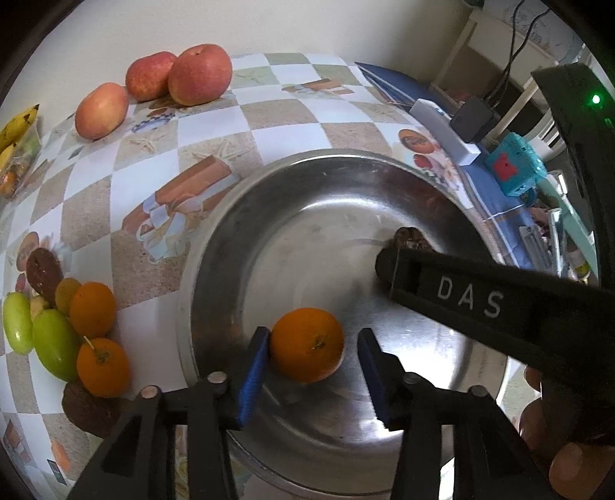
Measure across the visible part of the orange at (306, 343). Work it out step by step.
Real size ~ 3.9 cm
Edges: (306, 307), (306, 384)
Apparent size = 384 - 307 = 77 px
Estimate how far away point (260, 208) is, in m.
0.139
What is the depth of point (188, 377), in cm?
8.9
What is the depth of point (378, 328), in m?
0.149
